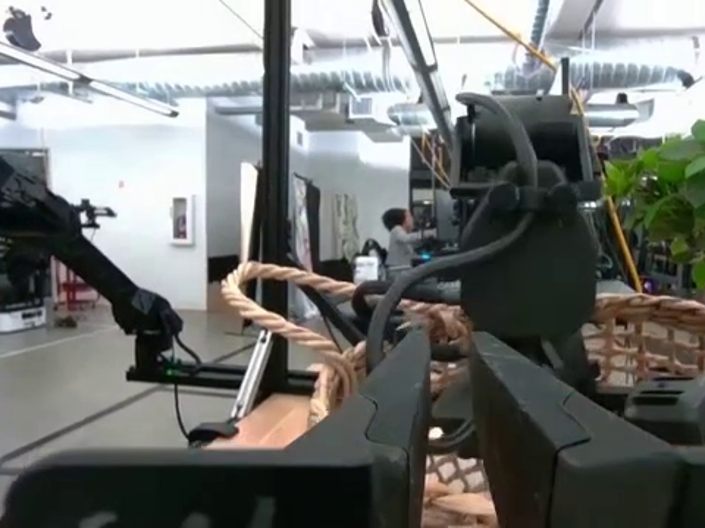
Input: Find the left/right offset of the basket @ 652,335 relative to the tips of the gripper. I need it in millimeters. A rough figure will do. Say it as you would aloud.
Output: right by one hundred sixty-eight millimetres
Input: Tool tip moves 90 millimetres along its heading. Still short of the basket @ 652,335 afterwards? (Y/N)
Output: Y
